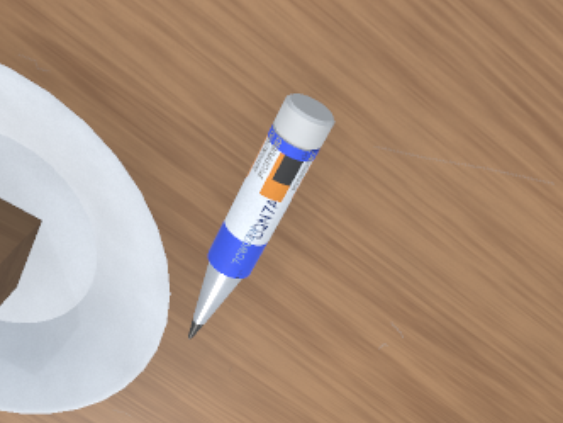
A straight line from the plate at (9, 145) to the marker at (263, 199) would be 8.8 centimeters long.
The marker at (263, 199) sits 20.9 centimeters from the camera.
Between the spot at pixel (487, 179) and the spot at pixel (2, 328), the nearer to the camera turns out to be the spot at pixel (487, 179).
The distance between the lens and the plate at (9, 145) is 23.0 centimeters.
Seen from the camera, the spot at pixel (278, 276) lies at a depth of 24.0 centimeters.
